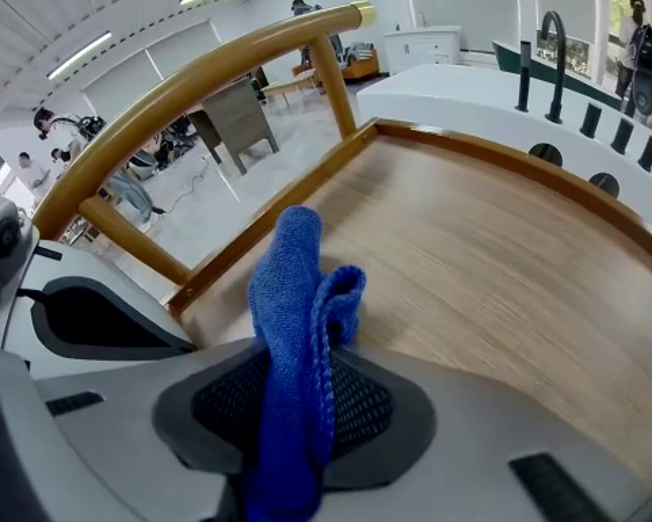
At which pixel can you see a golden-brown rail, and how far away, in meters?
[195, 84], 0.090 meters

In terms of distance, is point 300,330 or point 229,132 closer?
point 300,330

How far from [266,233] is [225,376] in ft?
0.422

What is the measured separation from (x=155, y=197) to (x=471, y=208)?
10.638 ft

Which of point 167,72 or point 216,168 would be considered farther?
point 167,72

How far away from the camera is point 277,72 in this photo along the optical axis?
359.9cm

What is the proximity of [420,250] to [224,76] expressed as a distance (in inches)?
7.03

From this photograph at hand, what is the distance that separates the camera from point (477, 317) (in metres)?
0.098

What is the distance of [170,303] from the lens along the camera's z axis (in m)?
0.151

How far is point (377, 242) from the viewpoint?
0.458 feet

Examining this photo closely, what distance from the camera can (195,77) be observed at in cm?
8.7

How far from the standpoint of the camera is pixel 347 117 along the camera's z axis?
0.186 metres

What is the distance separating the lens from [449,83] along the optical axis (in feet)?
1.848

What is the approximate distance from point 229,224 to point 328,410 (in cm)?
145.5

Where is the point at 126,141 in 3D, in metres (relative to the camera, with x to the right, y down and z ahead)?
(-0.125, -0.074, 0.081)

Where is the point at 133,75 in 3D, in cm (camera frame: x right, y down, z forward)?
(-367.6, -359.7, 198.1)

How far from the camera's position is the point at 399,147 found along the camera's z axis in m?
0.183

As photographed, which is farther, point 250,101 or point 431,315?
point 250,101
